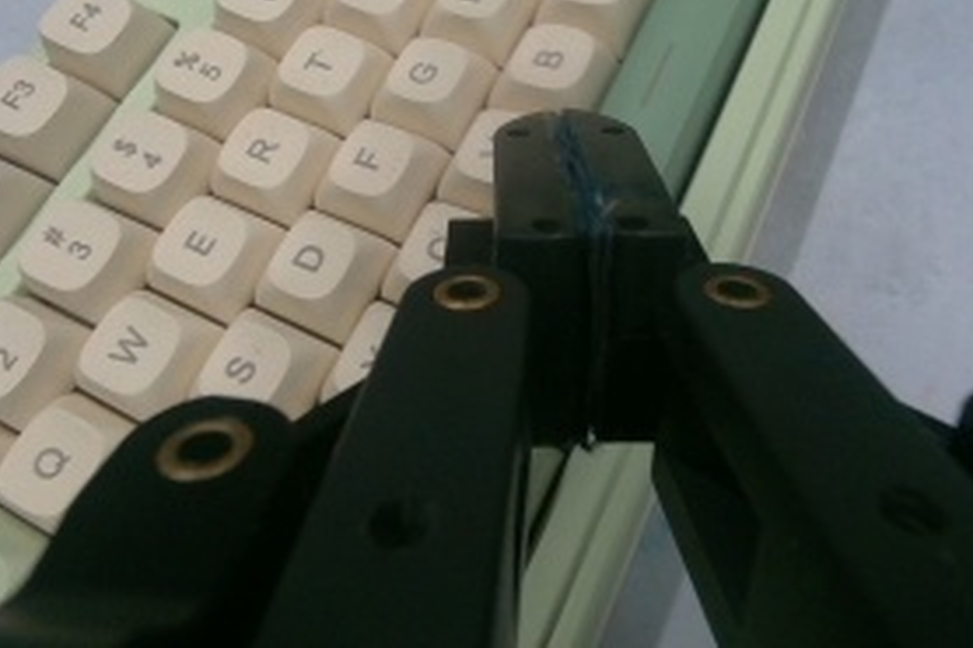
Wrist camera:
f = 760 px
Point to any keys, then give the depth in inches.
(302, 71), 5.2 inches
